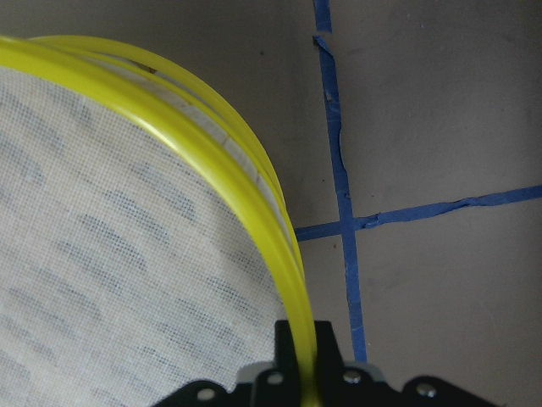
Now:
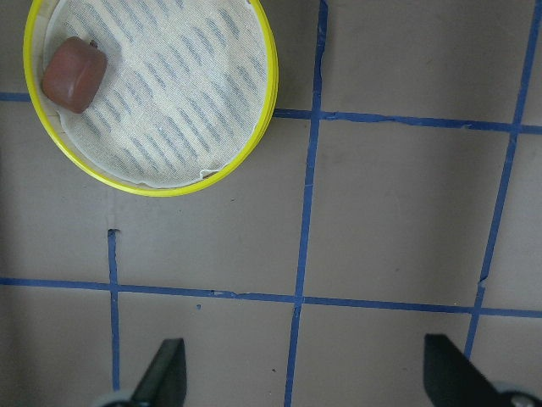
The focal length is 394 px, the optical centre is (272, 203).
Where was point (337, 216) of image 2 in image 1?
[408, 359]
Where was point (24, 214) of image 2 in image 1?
out of view
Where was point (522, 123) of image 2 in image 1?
out of view
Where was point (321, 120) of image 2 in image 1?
[357, 232]
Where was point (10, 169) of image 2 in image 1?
out of view
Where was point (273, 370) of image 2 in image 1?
out of view
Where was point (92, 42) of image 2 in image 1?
out of view
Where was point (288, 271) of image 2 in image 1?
out of view
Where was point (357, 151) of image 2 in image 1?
[421, 262]
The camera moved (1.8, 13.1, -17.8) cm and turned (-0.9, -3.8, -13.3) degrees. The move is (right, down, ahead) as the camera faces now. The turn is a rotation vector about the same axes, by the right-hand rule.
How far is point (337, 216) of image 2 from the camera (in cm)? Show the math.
Match in image 1: (408, 359)
Lens distortion: small
Without the rotation = (408, 359) rotated by (0.9, 3.8, 13.3) degrees = (397, 386)
Disparity in y = 386 - 216 = 170 px
Pixels from centre = 386 - 203 = 183 px
Depth = (focal length * move down - pixels from centre * move ahead) / disparity = (394 * 13.1 - 183 * (-17.8)) / 170 = (5161.4 - (-3257.4)) / 170 = 8418.8 / 170 = 49.5 cm
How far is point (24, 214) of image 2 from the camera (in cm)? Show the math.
Match in image 1: out of view, so can't triangulate
Depth: about 50.2 cm
